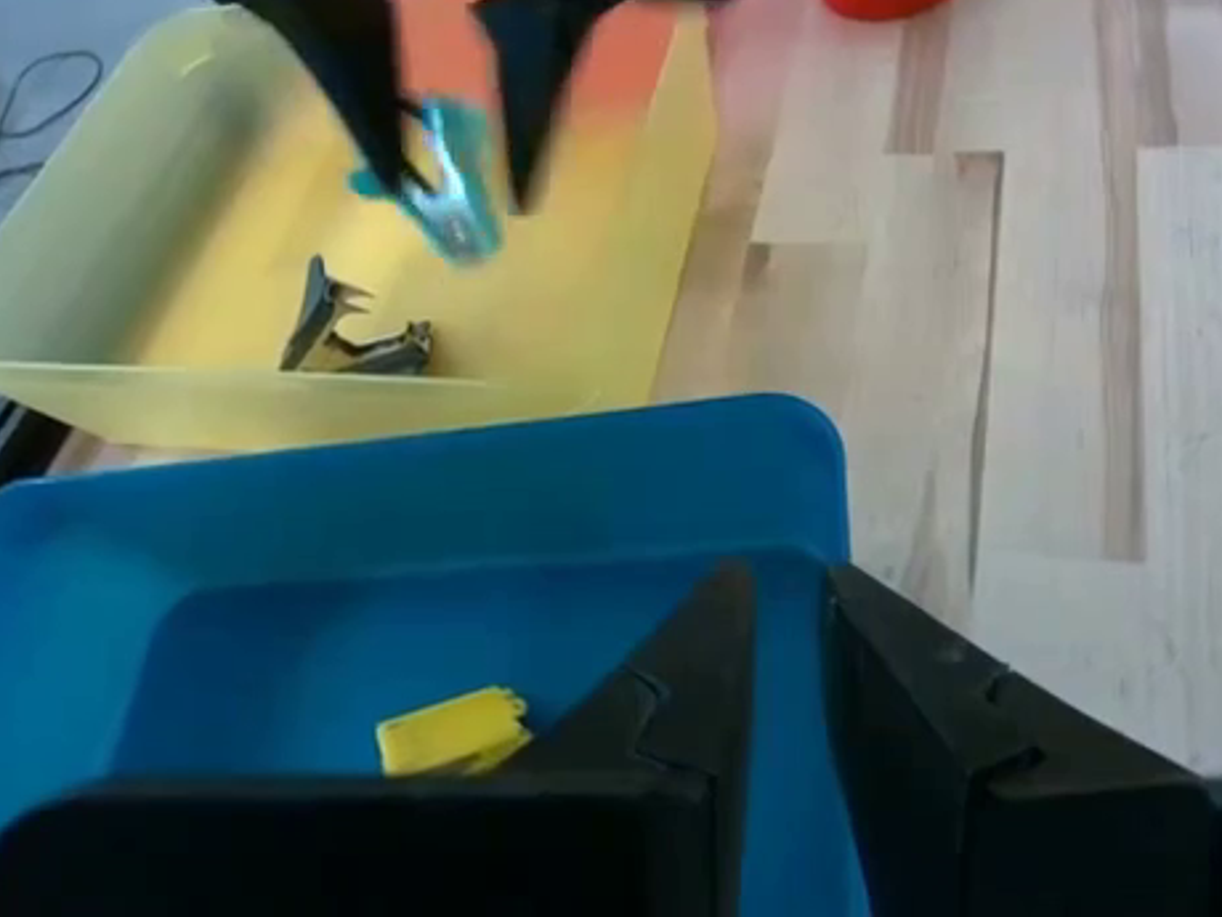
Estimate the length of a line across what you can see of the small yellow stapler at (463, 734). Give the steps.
True size ~ 4.0 cm
Opposite edges: (377, 756), (524, 719)
Apparent size = sqrt((524 - 377)**2 + (756 - 719)**2) = 152 px
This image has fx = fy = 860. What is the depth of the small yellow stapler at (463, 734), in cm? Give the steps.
Distance = focal length * true size / apparent size = 860 * 4.0 / 152 = 22.6 cm
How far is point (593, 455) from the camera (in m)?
0.23
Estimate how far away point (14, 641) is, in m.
0.25
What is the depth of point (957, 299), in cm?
27.6
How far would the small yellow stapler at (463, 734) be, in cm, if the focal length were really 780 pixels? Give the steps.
Distance = focal length * true size / apparent size = 780 * 4.0 / 152 = 20.5 cm
